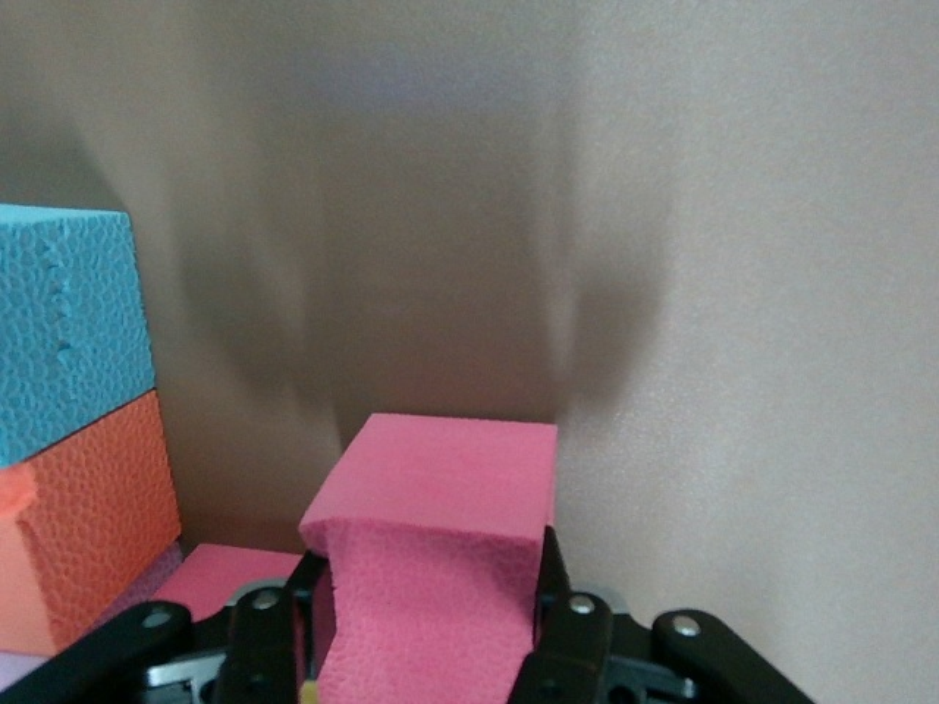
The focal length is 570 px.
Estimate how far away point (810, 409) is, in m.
0.166
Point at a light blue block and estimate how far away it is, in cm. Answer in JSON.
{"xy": [77, 360], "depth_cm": 15.9}
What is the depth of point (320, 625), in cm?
12.9
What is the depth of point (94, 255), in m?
0.163
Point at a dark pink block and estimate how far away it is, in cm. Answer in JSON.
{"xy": [429, 517], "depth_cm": 12.9}
